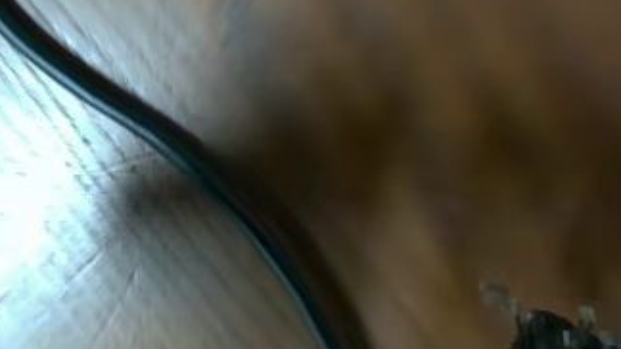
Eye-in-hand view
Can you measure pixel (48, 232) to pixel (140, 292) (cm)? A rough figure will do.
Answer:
2
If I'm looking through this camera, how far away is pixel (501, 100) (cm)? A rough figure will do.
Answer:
11
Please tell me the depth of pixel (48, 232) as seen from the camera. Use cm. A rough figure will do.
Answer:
12
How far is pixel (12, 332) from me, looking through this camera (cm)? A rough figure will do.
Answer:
12
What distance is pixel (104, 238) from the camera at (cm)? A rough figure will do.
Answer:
12
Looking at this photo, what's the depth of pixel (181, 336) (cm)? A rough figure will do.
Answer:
12
